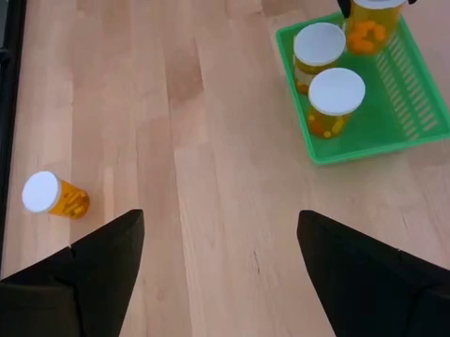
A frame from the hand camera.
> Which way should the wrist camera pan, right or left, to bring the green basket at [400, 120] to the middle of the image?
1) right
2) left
1
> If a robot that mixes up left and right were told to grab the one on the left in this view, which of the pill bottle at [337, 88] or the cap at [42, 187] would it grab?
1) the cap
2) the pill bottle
2
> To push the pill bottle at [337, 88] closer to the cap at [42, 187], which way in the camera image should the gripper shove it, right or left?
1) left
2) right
1
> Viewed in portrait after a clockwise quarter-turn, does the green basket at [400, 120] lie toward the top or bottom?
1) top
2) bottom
2
